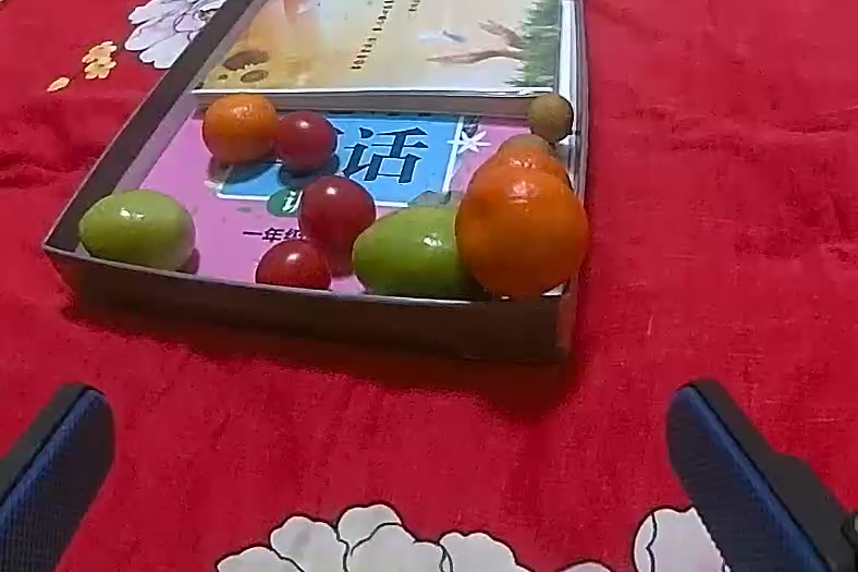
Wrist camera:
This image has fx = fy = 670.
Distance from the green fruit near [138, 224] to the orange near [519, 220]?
~15.9 centimeters

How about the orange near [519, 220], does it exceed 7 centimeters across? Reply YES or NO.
NO

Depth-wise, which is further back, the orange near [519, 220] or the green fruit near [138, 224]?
The green fruit

